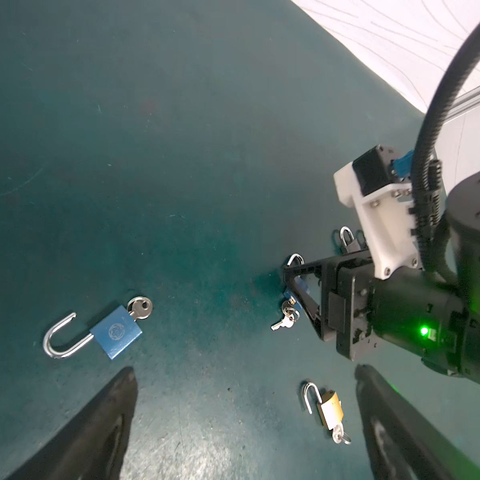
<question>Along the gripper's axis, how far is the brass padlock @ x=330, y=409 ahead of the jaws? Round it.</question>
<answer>Roughly 11 cm.</answer>
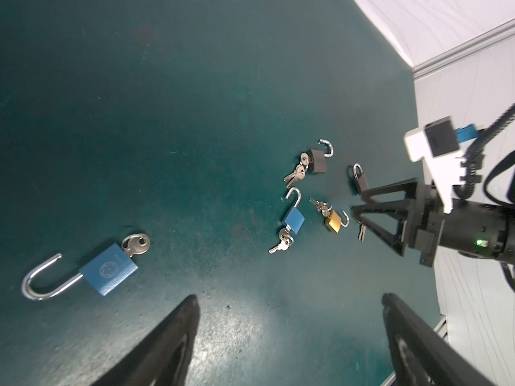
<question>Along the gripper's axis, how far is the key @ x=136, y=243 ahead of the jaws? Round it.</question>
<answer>Roughly 7 cm.</answer>
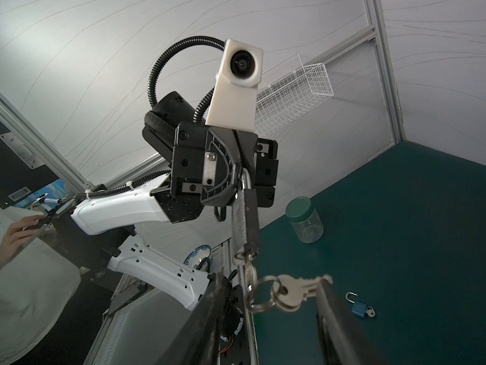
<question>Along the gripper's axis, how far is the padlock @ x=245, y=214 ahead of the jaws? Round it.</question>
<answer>Roughly 2 cm.</answer>
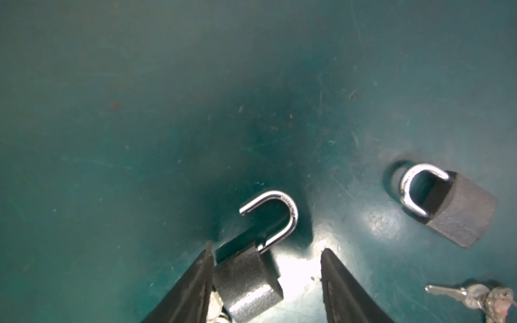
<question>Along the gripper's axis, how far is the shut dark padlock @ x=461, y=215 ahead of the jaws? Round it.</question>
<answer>Roughly 1 cm.</answer>
